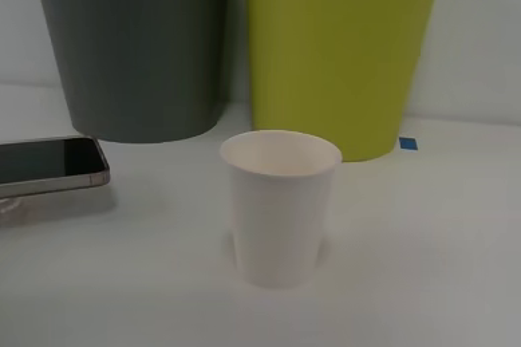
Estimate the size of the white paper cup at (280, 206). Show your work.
Physical size ~ 10.1 cm
Edge pixels: (280, 130), (280, 288)
Apparent size = 288 - 130 = 158 px
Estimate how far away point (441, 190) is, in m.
0.48
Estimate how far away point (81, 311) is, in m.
0.30
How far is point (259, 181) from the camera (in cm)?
28.2
